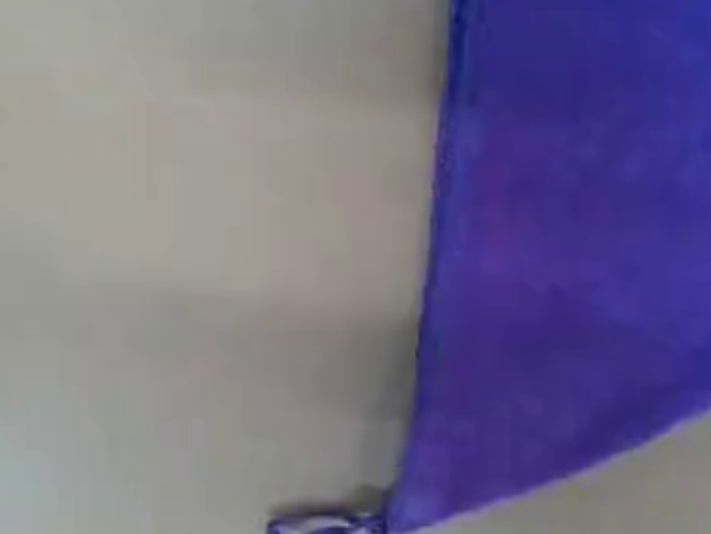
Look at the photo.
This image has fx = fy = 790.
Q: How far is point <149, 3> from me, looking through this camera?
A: Roughly 9.1 in.
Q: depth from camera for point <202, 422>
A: Roughly 11.6 in.
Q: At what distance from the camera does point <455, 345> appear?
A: Roughly 10.0 in.
